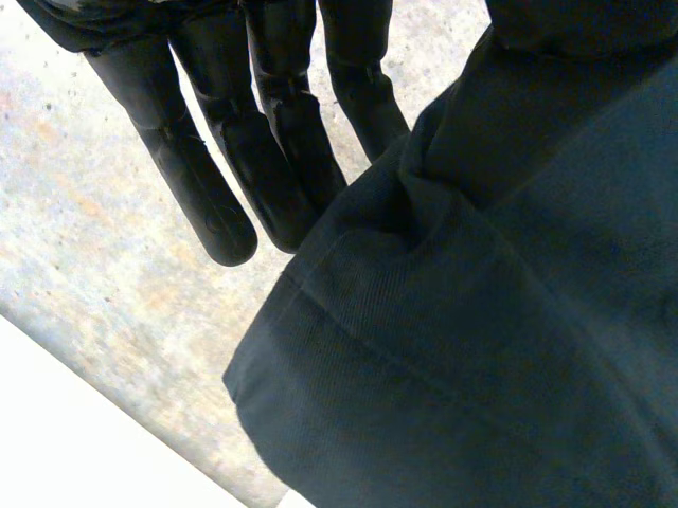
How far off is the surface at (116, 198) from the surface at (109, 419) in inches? roughly 14.4 in
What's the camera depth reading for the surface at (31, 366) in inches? The depth is 25.9 in.
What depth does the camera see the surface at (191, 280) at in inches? Roughly 28.4 in from the viewpoint.
